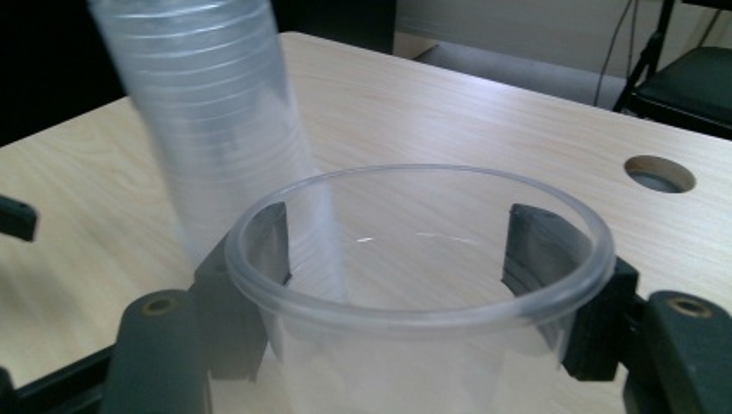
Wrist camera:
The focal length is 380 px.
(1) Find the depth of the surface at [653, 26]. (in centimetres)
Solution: It's about 116.4cm away.
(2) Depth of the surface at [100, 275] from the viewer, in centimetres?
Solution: 26.5cm from the camera.
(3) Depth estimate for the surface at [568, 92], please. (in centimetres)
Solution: Depth: 142.7cm.
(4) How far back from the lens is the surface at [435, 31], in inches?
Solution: Estimated at 65.4in.
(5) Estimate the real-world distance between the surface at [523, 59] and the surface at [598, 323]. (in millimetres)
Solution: 1743mm
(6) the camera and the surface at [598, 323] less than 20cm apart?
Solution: Yes
